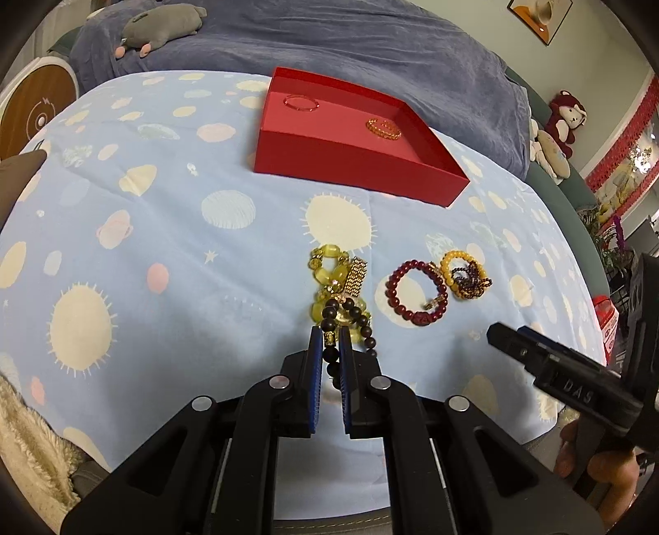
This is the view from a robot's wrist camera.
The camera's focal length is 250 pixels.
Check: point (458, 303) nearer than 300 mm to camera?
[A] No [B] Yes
[B] Yes
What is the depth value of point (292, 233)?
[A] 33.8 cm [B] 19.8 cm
[B] 19.8 cm
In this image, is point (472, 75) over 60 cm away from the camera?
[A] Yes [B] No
[A] Yes
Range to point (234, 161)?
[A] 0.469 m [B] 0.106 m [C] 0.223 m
[C] 0.223 m
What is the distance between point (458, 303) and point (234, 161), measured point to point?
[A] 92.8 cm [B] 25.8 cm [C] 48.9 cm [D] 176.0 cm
[B] 25.8 cm
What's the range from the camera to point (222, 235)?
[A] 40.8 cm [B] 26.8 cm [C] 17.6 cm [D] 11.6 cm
[C] 17.6 cm
